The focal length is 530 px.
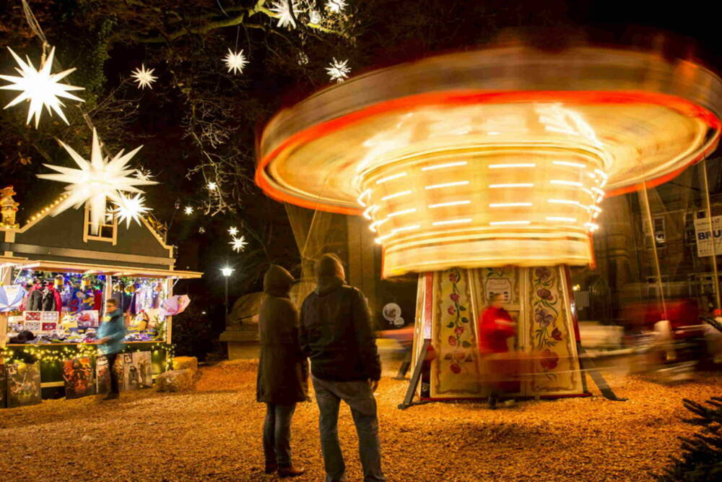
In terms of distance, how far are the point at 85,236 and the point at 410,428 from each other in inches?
406

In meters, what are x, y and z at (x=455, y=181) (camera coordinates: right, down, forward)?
(1.36, -0.85, 7.52)

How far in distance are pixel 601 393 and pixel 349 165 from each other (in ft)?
17.9

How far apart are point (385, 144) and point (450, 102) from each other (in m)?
2.18

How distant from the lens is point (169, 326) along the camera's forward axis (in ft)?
46.3

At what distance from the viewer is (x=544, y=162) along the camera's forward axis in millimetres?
7371

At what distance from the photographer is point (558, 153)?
291 inches

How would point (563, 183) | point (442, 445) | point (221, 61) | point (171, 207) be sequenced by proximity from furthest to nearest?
point (171, 207), point (221, 61), point (563, 183), point (442, 445)

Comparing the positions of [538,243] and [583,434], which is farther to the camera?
[538,243]

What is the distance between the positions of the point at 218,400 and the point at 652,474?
7605 mm

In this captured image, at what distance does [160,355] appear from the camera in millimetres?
13211

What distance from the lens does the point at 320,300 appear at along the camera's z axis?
428cm

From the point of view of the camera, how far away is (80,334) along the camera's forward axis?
12945 mm

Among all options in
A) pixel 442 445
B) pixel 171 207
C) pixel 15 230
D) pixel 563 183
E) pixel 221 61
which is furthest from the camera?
pixel 171 207

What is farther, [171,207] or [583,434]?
[171,207]

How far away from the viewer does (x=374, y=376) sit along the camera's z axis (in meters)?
3.98

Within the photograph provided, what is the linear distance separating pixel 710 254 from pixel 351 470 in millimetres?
21998

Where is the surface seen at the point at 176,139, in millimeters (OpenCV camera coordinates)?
(-7797, -4272, 22250)

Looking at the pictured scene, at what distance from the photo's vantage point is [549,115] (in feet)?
20.3

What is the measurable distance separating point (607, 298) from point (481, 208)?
84.6ft

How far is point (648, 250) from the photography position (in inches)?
1211

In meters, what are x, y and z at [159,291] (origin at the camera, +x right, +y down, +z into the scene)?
(-5.67, 1.42, 14.80)

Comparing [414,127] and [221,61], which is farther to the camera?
[221,61]
